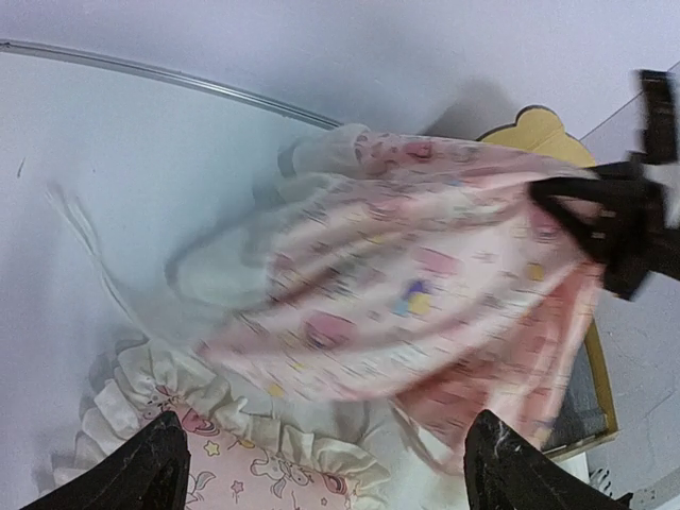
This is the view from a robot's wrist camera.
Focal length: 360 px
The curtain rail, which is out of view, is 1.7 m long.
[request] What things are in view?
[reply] Pink patterned fabric with white ruffles, black gripper parts, a white surface, a yellow-edged object
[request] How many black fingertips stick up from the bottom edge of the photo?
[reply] Two
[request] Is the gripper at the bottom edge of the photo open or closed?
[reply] The gripper is open.
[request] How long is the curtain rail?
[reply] The curtain rail is 1.7 m long.
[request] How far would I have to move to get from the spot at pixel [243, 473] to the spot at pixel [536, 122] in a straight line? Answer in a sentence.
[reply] The distance from the spot at pixel [243, 473] to the spot at pixel [536, 122] is 593 mm.
